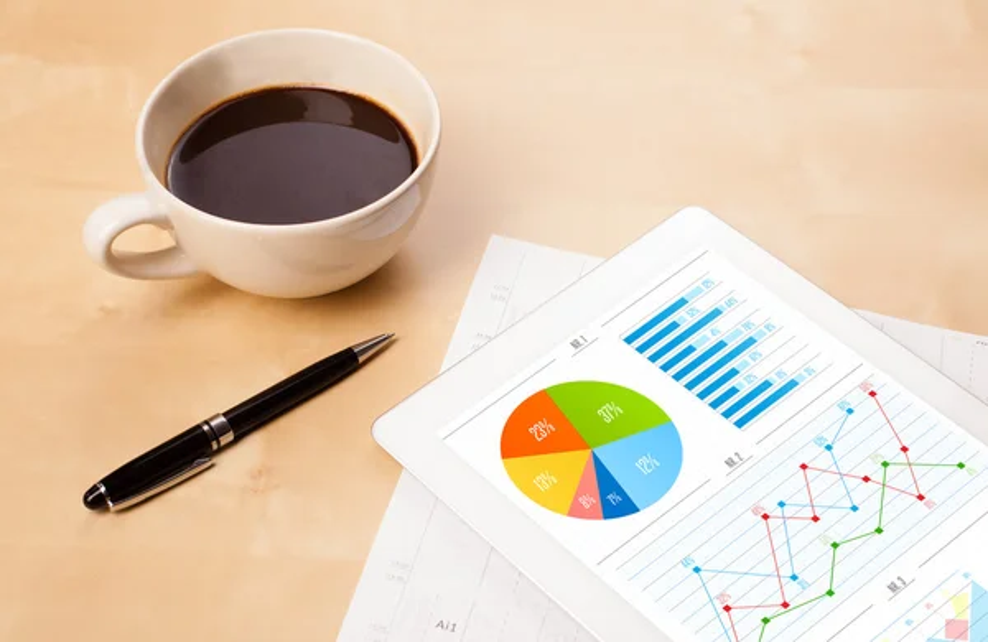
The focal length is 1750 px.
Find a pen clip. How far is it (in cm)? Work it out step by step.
Position in the image: (163, 484)
Edges: (111, 511), (211, 460)
Size in the image = √((211 - 111)² + (511 - 460)²) = 112 px
True size ≈ 3.8 cm
Distance = focal length × true size / size in the image = 1750 × 3.8 / 112 = 59.4 cm
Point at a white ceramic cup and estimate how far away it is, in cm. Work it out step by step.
Position in the image: (269, 244)
Edges: (94, 257), (430, 89)
Size in the image = √((430 - 94)² + (257 - 89)²) = 376 px
True size ≈ 13.1 cm
Distance = focal length × true size / size in the image = 1750 × 13.1 / 376 = 61.0 cm
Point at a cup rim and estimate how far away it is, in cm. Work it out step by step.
Position in the image: (290, 224)
Edges: (135, 135), (442, 132)
Size in the image = √((442 - 135)² + (135 - 132)²) = 307 px
True size ≈ 10.4 cm
Distance = focal length × true size / size in the image = 1750 × 10.4 / 307 = 59.3 cm
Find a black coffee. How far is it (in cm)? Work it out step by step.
Position in the image: (290, 157)
Edges: (168, 167), (412, 147)
Size in the image = √((412 - 168)² + (167 - 147)²) = 245 px
True size ≈ 8.7 cm
Distance = focal length × true size / size in the image = 1750 × 8.7 / 245 = 62.1 cm
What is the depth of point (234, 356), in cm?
62.5
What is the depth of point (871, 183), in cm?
69.6
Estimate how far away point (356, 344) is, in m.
0.623
